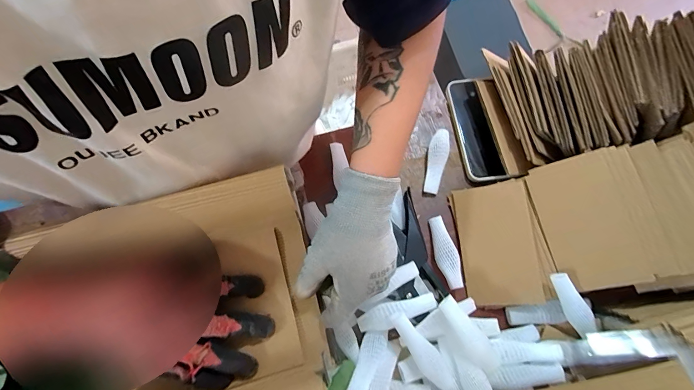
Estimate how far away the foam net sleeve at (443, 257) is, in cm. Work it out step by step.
Edge pixels: (432, 217), (458, 289)
Actual size ≈ 9.1 cm
Size in the image = √((458 − 432)² + (289 − 217)²) = 77 px
Focal length ≈ 340 px
Distance = focal length × actual size / size in the image = 340 × 9.1 / 77 = 40.2 cm
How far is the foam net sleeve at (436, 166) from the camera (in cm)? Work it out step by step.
Edge pixels: (443, 128), (426, 196)
Actual size ≈ 9.2 cm
Size in the image = √((443 − 426)² + (196 − 128)²) = 70 px
Distance = focal length × actual size / size in the image = 340 × 9.2 / 70 = 44.7 cm
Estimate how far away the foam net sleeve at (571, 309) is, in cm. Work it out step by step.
Edge pixels: (557, 273), (588, 333)
Actual size ≈ 7.3 cm
Size in the image = √((588 − 557)² + (333 − 273)²) = 68 px
Distance = focal length × actual size / size in the image = 340 × 7.3 / 68 = 36.5 cm
